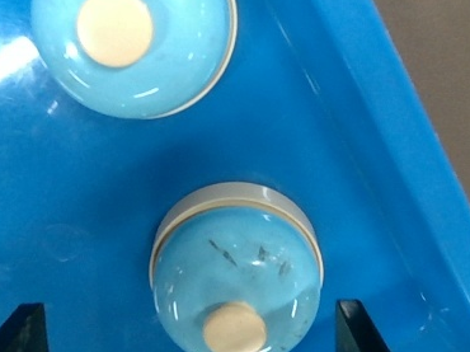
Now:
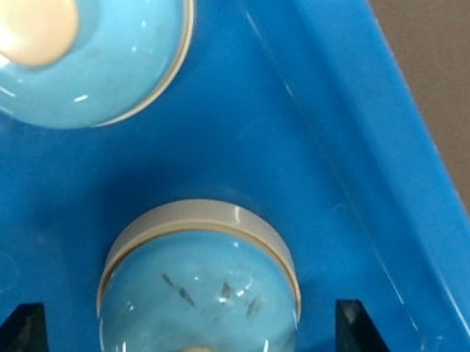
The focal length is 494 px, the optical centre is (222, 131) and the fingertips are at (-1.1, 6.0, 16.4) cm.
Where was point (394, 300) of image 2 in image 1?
[404, 274]
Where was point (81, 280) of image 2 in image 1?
[134, 251]
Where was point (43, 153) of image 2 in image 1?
[107, 140]
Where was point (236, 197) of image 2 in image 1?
[266, 180]
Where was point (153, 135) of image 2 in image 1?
[199, 125]
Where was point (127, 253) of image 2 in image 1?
[176, 226]
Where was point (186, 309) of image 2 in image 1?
[229, 268]
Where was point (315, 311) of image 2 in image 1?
[335, 281]
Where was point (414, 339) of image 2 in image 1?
[422, 310]
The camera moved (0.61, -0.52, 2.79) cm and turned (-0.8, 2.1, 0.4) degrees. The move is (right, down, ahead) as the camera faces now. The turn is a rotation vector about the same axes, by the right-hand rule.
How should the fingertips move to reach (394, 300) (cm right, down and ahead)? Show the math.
In image 1: (404, 274)
Lens distortion: small
Without the rotation = (404, 274) rotated by (0.8, -2.1, -0.4) degrees = (384, 264)
Parallax in y = 264 - 300 = -36 px
Pixels from centre = 264 - 131 = 133 px
Depth = (focal length * move down - pixels from centre * move ahead) / parallax = (494 * (-0.52) - 133 * 2.79) / (-36) = (-256.88 - 371.07) / (-36) = -627.95 / (-36) = 17.4 cm
Right of the camera = (x - centre x) * depth / focal length = (394 - 222) * 17.4 / 494 = 6.1 cm
Down from the camera = (y - centre y) * depth / focal length = (300 - 131) * 17.4 / 494 = 6.0 cm
From the fingertips = (right, down, depth) - fingertips = (6.1, 6.0, 17.4) - (-1.1, 6.0, 16.4) = (7.2, 0.0, 1.0) cm
Would the fingertips close on that exact spot? no
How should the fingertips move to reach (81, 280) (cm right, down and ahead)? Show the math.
In image 1: (134, 251)
Lens distortion: small
Without the rotation = (134, 251) rotated by (0.8, -2.1, -0.4) degrees = (116, 245)
Parallax in x = 116 - 81 = 35 px
Pixels from centre = 116 - 222 = -106 px
Depth = (focal length * move right - pixels from centre * move ahead) / parallax = (494 * 0.61 - (-106) * 2.79) / 35 = (301.34 - (-295.74)) / 35 = 597.08 / 35 = 17.1 cm
Right of the camera = (x - centre x) * depth / focal length = (81 - 222) * 17.1 / 494 = -4.9 cm
Down from the camera = (y - centre y) * depth / focal length = (280 - 131) * 17.1 / 494 = 5.2 cm
From the fingertips = (right, down, depth) - fingertips = (-4.9, 5.2, 17.1) - (-1.1, 6.0, 16.4) = (-3.8, -0.8, 0.7) cm
Would the fingertips close on that exact spot? maybe
